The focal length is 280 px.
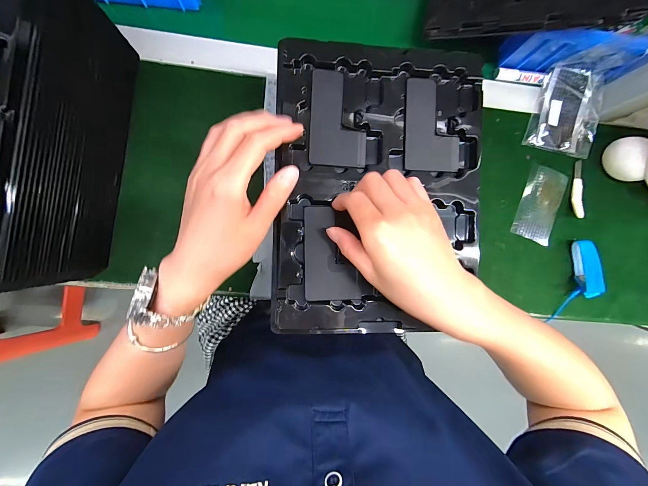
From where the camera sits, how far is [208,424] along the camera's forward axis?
240 millimetres

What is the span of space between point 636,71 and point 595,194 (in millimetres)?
157

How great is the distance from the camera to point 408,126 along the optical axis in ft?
0.970

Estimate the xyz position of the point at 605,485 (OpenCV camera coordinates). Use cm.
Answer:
(21.4, 18.4, 21.4)

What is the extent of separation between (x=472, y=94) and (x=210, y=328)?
53.3 cm

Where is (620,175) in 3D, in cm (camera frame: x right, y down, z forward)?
(42.3, -9.6, 40.3)

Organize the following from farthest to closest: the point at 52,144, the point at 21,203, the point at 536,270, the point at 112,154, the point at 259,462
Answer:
the point at 536,270, the point at 112,154, the point at 52,144, the point at 21,203, the point at 259,462

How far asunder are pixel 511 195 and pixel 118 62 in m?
0.541

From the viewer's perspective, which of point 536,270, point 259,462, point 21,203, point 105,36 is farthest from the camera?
point 536,270

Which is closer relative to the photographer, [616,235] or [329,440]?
[329,440]

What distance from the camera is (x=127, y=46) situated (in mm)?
343

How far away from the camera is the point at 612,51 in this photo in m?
0.354

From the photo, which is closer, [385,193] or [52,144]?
[385,193]

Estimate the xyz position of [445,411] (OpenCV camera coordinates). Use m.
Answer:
(0.116, 0.161, 0.269)

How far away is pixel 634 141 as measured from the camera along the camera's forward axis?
0.374 m

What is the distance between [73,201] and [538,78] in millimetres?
612

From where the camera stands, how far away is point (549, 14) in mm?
315

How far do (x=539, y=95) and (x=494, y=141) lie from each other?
0.300ft

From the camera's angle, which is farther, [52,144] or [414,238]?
[52,144]

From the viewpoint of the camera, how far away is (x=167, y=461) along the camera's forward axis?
20.7cm

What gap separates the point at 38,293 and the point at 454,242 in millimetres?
1388

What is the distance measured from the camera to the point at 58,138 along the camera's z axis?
0.894ft

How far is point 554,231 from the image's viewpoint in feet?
1.372
